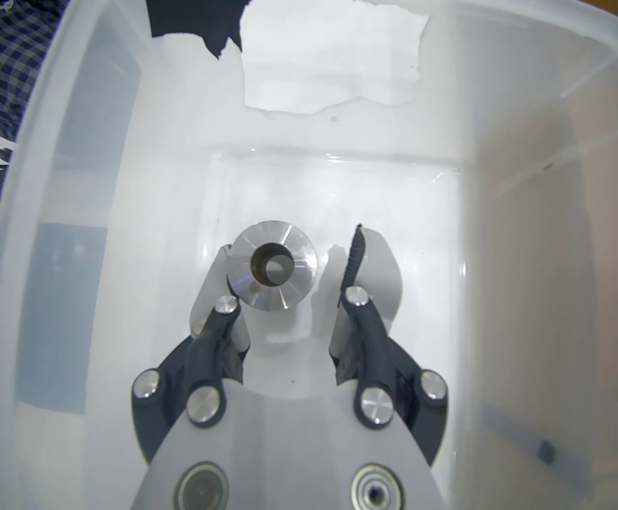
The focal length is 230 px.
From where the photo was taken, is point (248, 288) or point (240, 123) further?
point (240, 123)

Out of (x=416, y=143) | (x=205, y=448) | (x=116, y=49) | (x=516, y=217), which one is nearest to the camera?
(x=205, y=448)

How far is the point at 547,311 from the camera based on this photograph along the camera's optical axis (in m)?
0.093

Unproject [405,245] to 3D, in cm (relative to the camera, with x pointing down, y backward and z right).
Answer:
(-0.1, -14.9, 6.9)

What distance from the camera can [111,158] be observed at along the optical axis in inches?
6.18

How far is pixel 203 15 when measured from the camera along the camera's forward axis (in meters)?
0.076

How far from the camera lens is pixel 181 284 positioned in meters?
0.147

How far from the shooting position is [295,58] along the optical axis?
169mm

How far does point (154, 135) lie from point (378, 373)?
0.186m

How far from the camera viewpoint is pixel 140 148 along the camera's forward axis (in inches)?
6.12

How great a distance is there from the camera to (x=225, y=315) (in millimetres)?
85

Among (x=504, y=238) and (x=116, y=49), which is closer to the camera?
(x=116, y=49)

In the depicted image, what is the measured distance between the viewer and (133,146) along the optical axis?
6.12 inches

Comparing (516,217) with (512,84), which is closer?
(512,84)

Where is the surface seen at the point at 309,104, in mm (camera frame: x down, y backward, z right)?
(-102, -162, 7)

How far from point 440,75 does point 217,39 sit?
3.61 inches

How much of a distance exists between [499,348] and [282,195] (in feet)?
0.505

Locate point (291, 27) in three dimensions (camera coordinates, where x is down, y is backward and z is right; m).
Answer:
(-0.174, -0.173, -0.006)

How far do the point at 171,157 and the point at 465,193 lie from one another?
20.1 centimetres

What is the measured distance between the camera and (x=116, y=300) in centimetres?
14.6

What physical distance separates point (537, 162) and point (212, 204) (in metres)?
0.183

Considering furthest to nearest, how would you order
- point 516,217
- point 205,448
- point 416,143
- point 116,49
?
point 416,143, point 516,217, point 116,49, point 205,448
